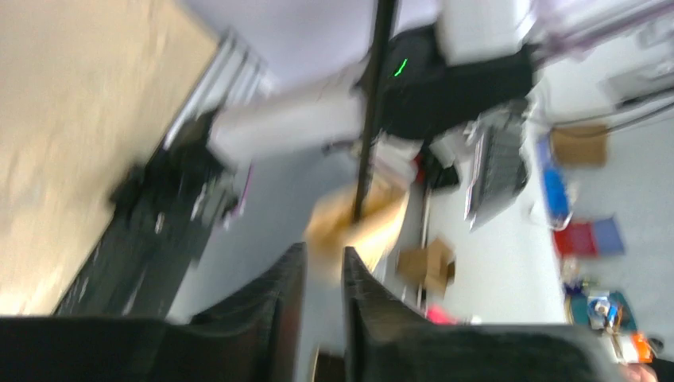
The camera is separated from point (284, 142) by 345 millimetres.
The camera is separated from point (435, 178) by 2933 millimetres.
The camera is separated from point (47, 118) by 401 millimetres.
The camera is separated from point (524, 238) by 2332 millimetres.
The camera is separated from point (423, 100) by 247 millimetres.
